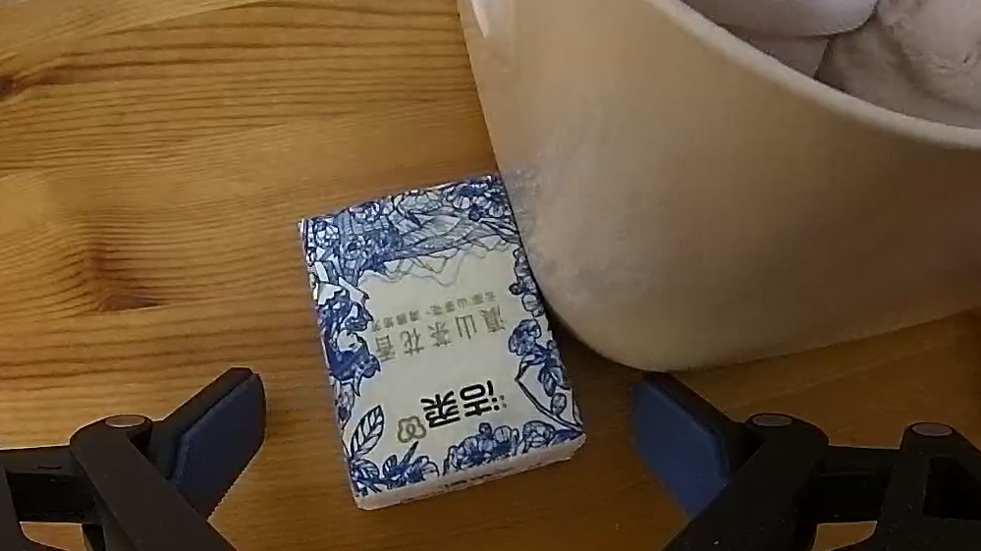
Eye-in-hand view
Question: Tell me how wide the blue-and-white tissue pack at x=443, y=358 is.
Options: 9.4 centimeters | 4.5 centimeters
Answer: 4.5 centimeters

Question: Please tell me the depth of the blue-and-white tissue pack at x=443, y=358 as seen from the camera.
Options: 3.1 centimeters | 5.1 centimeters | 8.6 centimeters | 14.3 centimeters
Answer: 14.3 centimeters

